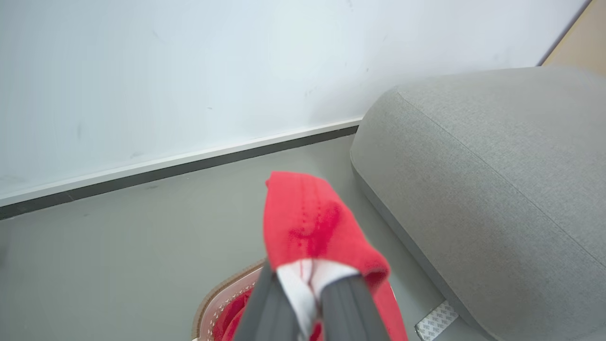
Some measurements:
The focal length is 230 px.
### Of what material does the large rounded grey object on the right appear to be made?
Its outer surface appears to be made of woven fabric.

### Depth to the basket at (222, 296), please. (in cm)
Around 37.0 centimeters.

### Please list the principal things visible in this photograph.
Gripper, red cloth, basket, grey upholstered furniture, wall, floor

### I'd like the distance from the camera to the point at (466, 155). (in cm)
About 39.6 centimeters from the camera.

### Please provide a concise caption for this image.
Gripper holding red and white fabric above a basket

